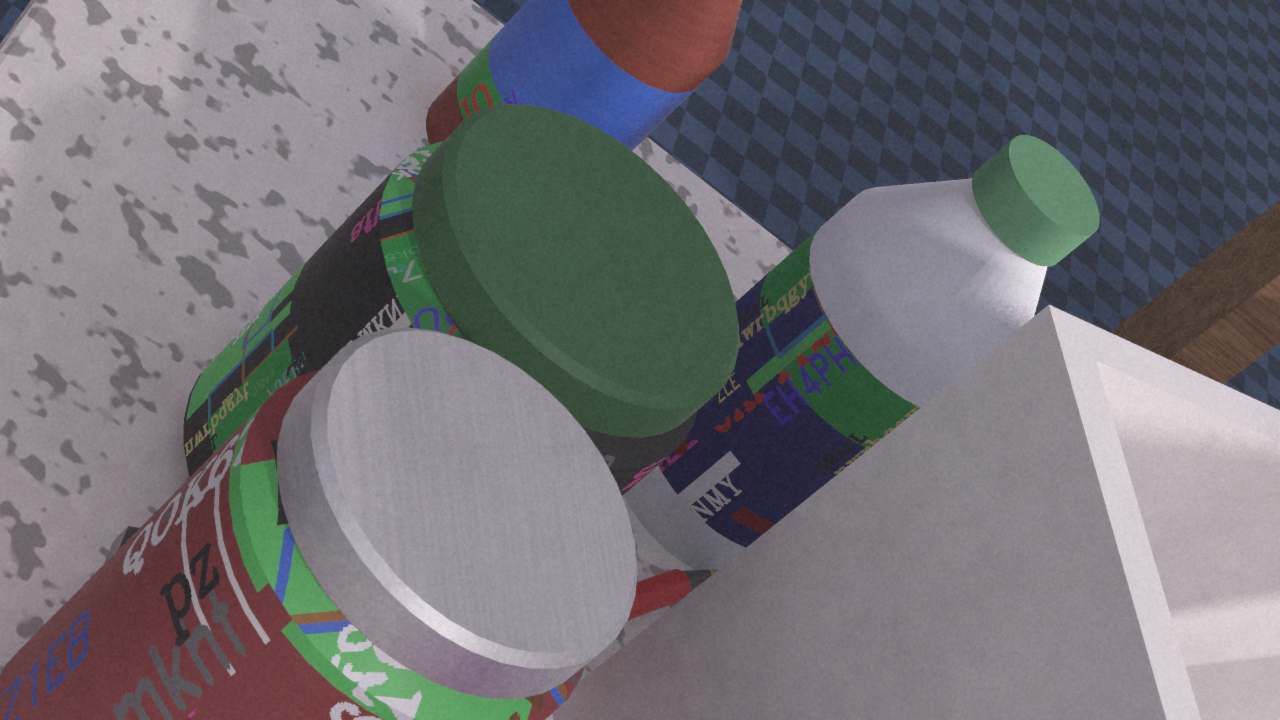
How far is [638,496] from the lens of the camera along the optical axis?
709 millimetres

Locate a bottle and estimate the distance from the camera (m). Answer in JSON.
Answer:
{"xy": [862, 340], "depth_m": 0.661}

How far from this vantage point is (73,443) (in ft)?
1.964

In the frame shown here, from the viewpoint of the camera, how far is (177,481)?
61.2 cm

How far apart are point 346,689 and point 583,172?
0.163 metres

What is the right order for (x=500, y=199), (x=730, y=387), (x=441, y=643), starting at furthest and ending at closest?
(x=730, y=387)
(x=500, y=199)
(x=441, y=643)

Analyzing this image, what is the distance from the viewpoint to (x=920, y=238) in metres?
0.657

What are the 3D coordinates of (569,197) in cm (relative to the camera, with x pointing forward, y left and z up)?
(58.3, 1.5, 3.5)

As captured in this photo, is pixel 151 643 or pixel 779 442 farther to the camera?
pixel 779 442

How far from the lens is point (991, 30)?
318.0cm

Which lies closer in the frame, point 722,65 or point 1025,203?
point 1025,203

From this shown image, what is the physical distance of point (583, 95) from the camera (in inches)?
28.13

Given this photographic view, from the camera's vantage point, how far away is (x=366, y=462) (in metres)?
0.469

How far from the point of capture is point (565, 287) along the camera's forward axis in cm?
56.3

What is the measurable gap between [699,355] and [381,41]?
0.217m

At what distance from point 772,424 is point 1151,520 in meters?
0.115

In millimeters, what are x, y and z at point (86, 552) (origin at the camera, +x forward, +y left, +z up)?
(583, 119, -41)

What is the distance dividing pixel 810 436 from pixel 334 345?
0.498ft
